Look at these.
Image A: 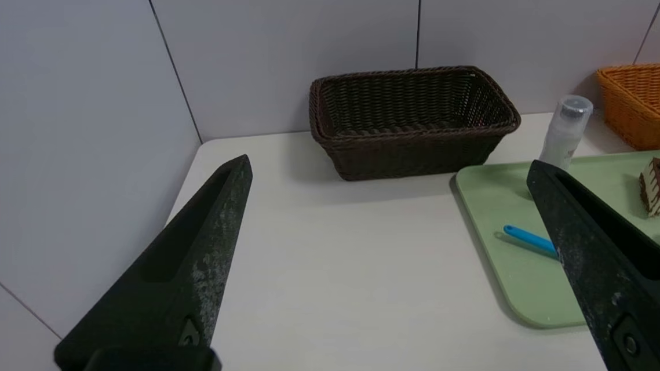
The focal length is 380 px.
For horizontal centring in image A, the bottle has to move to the left.
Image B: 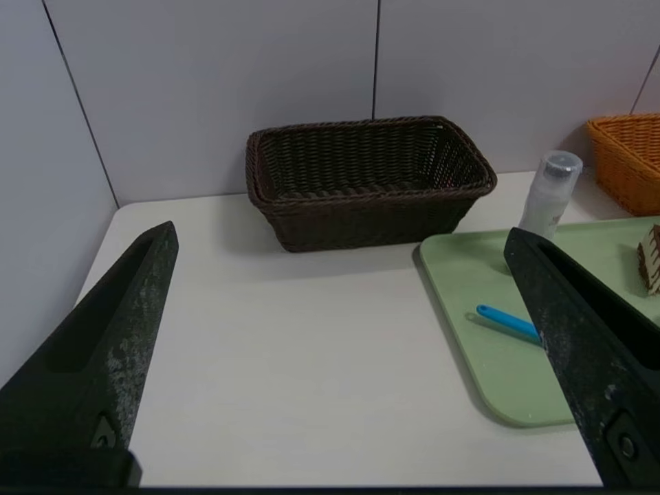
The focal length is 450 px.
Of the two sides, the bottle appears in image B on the right.
